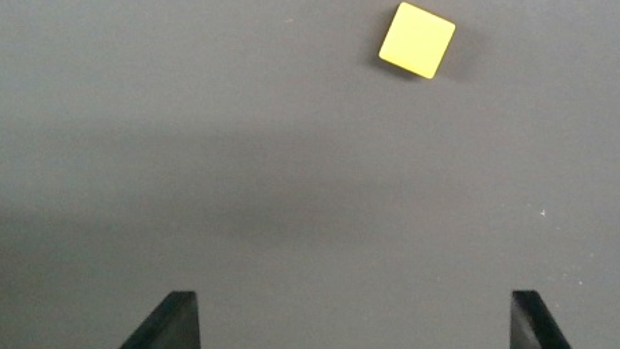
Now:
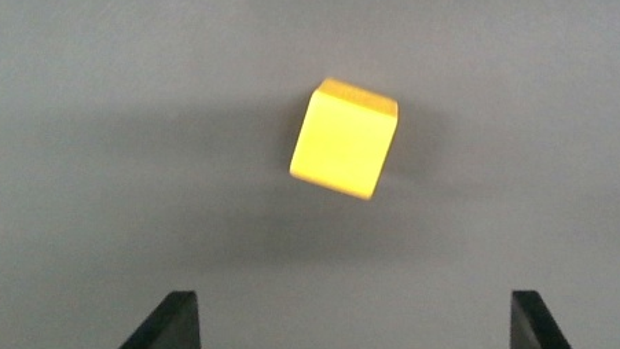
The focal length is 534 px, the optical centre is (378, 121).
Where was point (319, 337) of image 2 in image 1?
[376, 197]
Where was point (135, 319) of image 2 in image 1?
[241, 174]
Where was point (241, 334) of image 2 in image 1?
[318, 191]
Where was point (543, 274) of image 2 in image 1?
[543, 159]
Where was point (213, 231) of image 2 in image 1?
[307, 110]
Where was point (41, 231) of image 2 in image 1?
[181, 101]
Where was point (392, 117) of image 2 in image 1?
[452, 25]
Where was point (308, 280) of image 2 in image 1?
[372, 152]
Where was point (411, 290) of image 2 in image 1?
[447, 165]
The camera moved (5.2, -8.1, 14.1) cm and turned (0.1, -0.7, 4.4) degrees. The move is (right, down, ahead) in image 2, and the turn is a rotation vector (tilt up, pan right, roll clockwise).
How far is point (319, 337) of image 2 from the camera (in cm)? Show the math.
Same point in image 1: (376, 197)
Lens distortion: small
Corrected for the turn = (376, 197) rotated by (-0.1, 0.7, -4.4) degrees = (388, 198)
Disparity in y = 198 - 337 = -139 px
Pixels from centre = 198 - 121 = 77 px
Depth = (focal length * move down - pixels from centre * move ahead) / disparity = (534 * (-8.1) - 77 * 14.1) / (-139) = (-4325.4 - 1085.7) / (-139) = -5411.1 / (-139) = 38.9 cm
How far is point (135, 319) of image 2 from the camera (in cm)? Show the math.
Same point in image 1: (241, 174)
Lens distortion: small
Corrected for the turn = (241, 174) rotated by (-0.1, 0.7, -4.4) degrees = (252, 185)
Disparity in y = 185 - 319 = -134 px
Pixels from centre = 185 - 121 = 64 px
Depth = (focal length * move down - pixels from centre * move ahead) / disparity = (534 * (-8.1) - 64 * 14.1) / (-134) = (-4325.4 - 902.4) / (-134) = -5227.8 / (-134) = 39.0 cm
